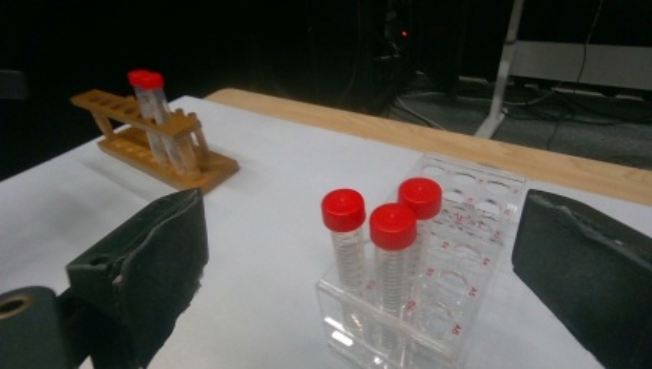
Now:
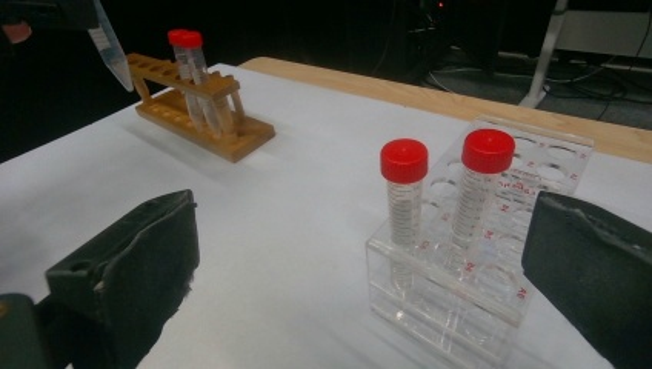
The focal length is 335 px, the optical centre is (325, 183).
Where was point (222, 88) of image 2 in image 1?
[183, 128]
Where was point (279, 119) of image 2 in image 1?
[243, 153]
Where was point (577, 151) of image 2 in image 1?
[511, 186]
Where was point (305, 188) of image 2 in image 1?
[267, 223]
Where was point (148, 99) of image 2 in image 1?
[110, 134]
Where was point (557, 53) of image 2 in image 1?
[512, 78]
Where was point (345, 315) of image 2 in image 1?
[303, 354]
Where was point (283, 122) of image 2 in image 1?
[248, 156]
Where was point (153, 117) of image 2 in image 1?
[115, 153]
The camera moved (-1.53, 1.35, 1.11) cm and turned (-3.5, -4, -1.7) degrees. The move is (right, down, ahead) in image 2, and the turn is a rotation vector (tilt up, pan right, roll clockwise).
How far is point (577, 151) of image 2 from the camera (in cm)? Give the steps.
Match in image 1: (511, 186)
Lens distortion: small
Corrected for the turn = (511, 186) rotated by (3.5, 4, 1.7) degrees = (543, 171)
Shift in x = 543 − 577 = -34 px
Pixels from centre = 543 − 325 = 218 px
Depth = (focal length × move right − pixels from centre × move ahead) / shift = (335 × (-1.53) − 218 × 1.11) / (-34) = (-512.55 − 241.98) / (-34) = -754.53 / (-34) = 22.2 cm
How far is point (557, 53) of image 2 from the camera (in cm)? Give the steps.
Match in image 1: (512, 78)
Lens distortion: small
Corrected for the turn = (512, 78) rotated by (3.5, 4, 1.7) degrees = (552, 56)
Shift in x = 552 − 557 = -5 px, too small to triangulate
Estimated depth ≈ 179.0 cm
